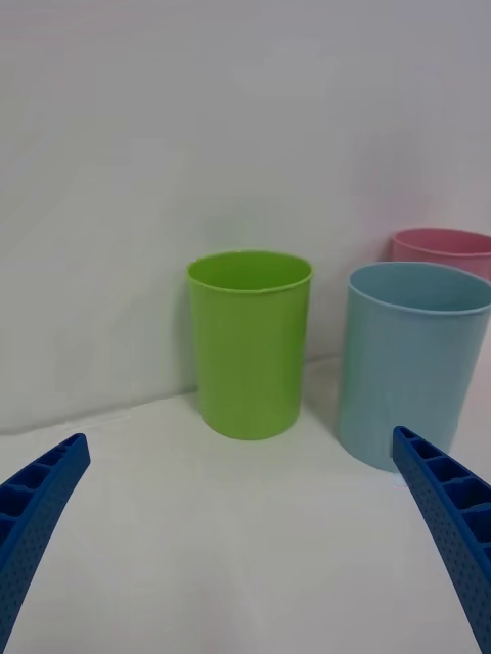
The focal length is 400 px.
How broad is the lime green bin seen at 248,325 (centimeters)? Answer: My estimate is 14cm.
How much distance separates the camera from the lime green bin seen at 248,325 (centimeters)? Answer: Its depth is about 47cm.
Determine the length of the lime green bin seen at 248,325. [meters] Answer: Probably 0.27m.
